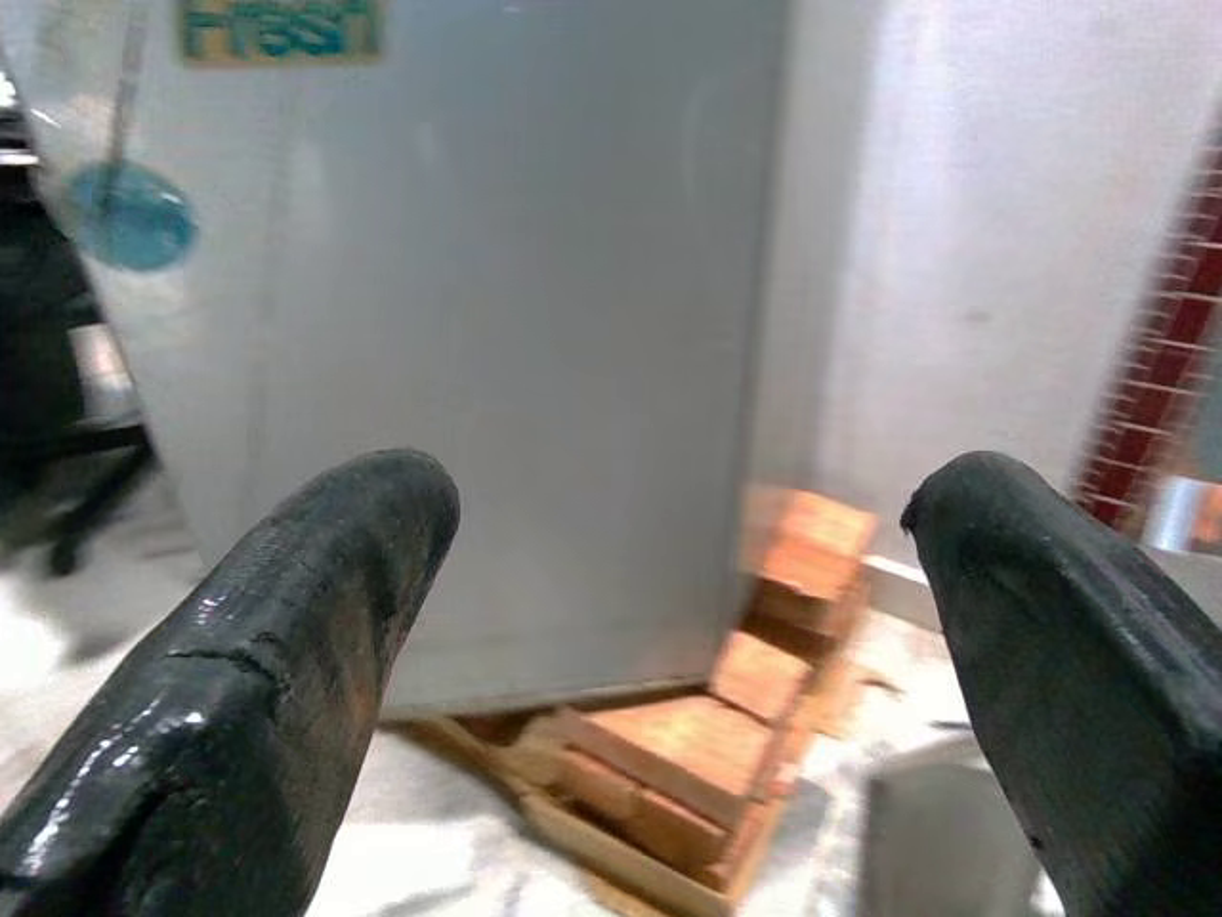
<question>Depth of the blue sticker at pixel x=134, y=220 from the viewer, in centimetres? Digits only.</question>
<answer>47.4</answer>
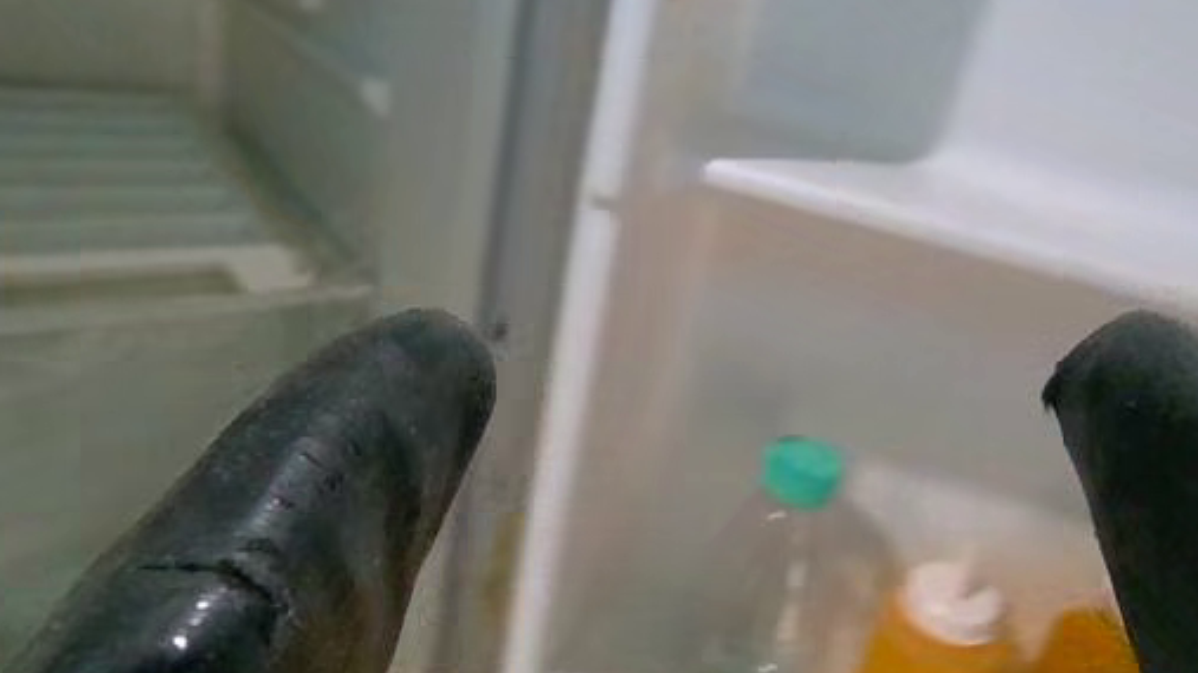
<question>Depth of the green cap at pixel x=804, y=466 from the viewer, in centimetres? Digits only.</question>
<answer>34.2</answer>
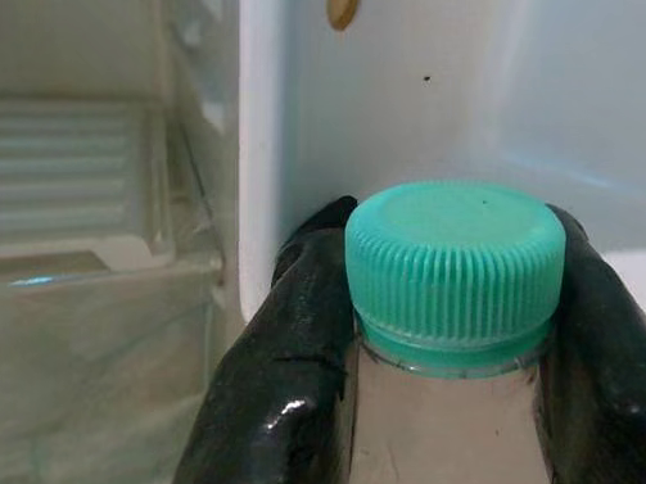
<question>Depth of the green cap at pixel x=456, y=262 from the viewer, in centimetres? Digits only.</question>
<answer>6.2</answer>
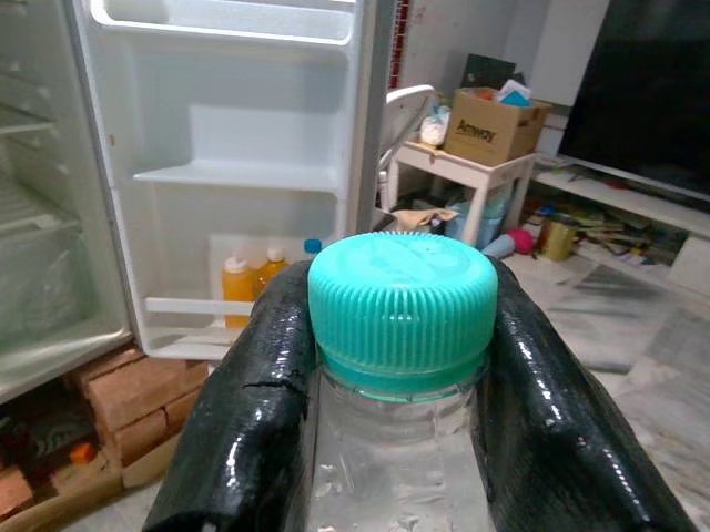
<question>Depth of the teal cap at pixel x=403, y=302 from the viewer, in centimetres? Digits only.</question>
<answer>6.4</answer>
